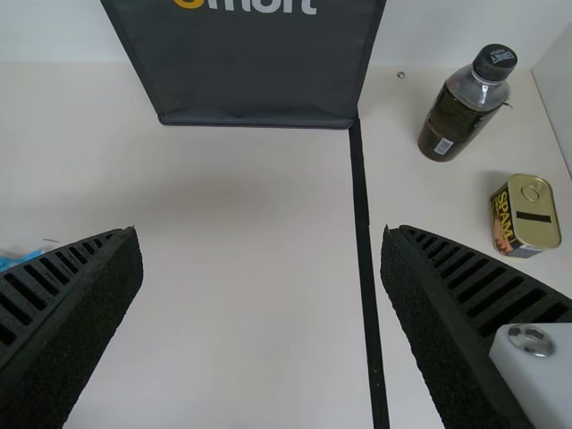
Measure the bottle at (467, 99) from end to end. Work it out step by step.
True size ≈ 16.5 cm
Opposite edges: (422, 152), (511, 51)
Size in the image = √((511 − 422)² + (152 − 51)²) = 135 px
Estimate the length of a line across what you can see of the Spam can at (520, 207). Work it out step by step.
True size ≈ 10.6 cm
Opposite edges: (514, 174), (531, 256)
Size in the image = √((531 − 514)² + (256 − 174)²) = 84 px
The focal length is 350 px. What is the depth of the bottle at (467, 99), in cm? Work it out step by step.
Depth = focal length × true size / size in the image = 350 × 16.5 / 135 = 42.8 cm
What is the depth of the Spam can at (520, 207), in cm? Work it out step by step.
Depth = focal length × true size / size in the image = 350 × 10.6 / 84 = 44.2 cm
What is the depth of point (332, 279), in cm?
44.1
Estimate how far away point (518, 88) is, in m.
0.585
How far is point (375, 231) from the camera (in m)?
0.469
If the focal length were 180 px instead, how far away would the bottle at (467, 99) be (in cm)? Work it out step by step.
Depth = focal length × true size / size in the image = 180 × 16.5 / 135 = 22.0 cm
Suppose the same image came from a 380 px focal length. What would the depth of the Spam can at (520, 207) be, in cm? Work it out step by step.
Depth = focal length × true size / size in the image = 380 × 10.6 / 84 = 48.0 cm
